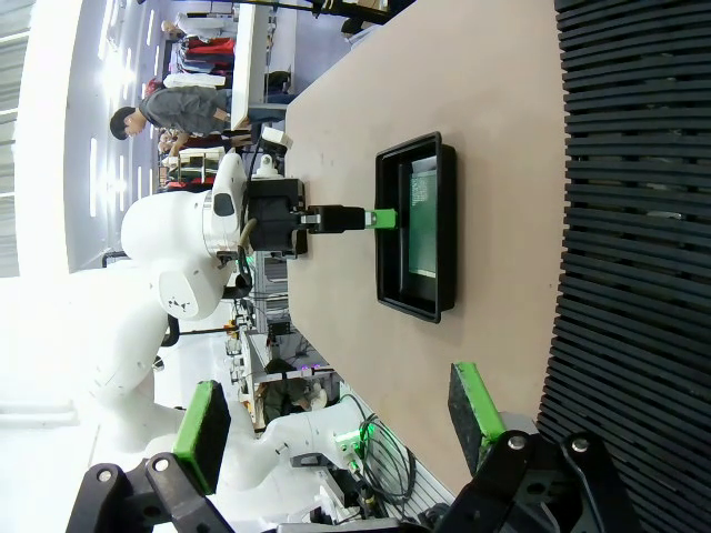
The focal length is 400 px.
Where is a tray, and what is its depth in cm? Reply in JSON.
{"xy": [446, 227], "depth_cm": 39.7}
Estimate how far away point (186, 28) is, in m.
4.68
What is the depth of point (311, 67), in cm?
393.0
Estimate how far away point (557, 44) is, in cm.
25.2
